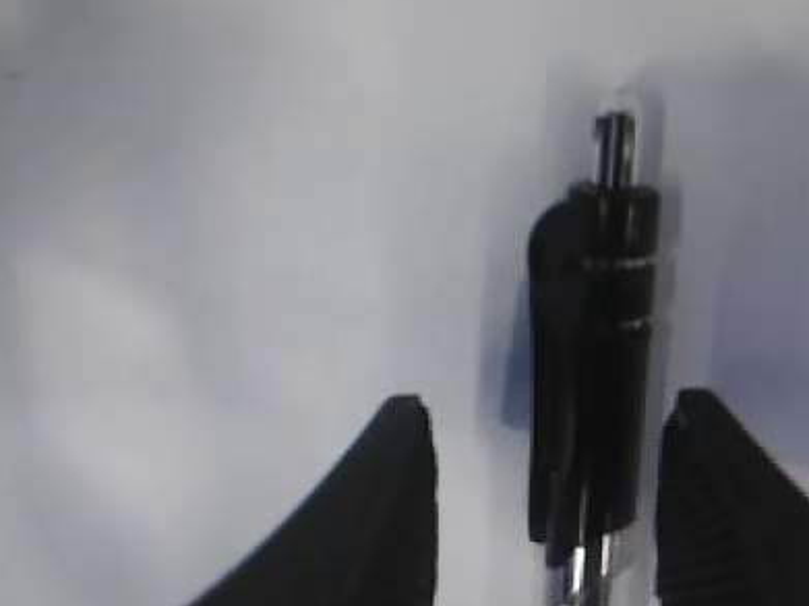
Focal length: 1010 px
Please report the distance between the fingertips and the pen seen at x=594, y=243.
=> 22 mm
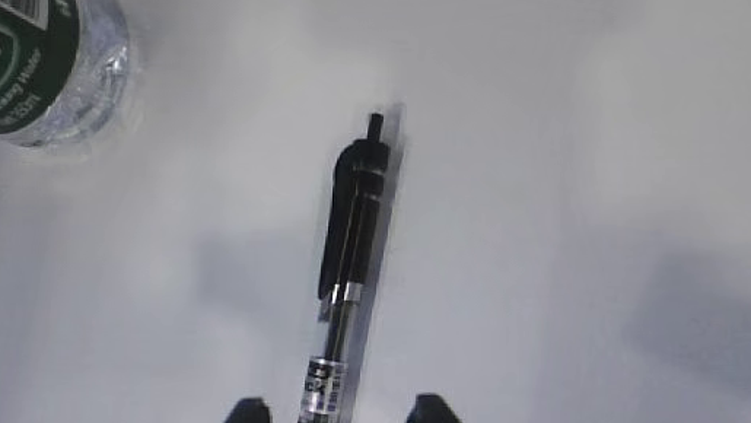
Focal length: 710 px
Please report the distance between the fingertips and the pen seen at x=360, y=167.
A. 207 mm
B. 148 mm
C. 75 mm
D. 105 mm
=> D
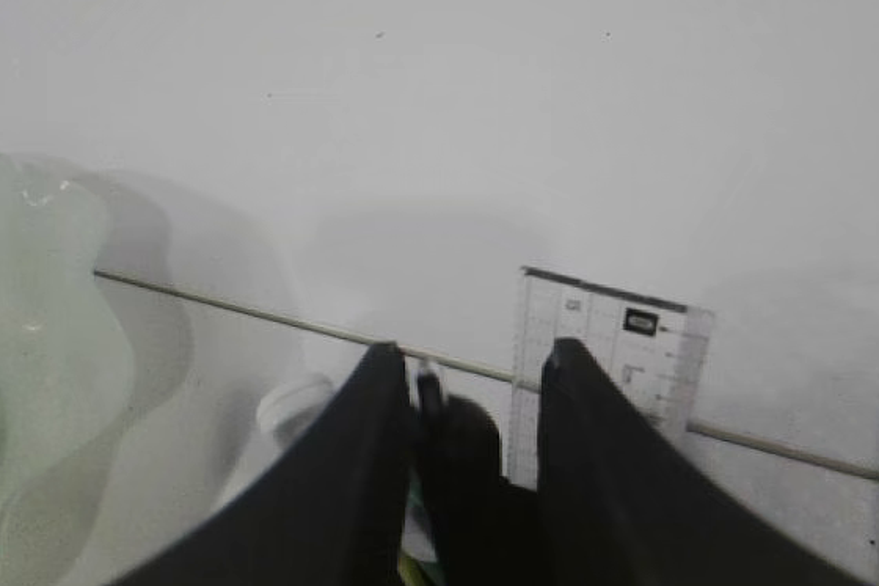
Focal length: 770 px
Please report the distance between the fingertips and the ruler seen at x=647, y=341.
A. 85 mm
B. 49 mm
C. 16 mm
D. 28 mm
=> D
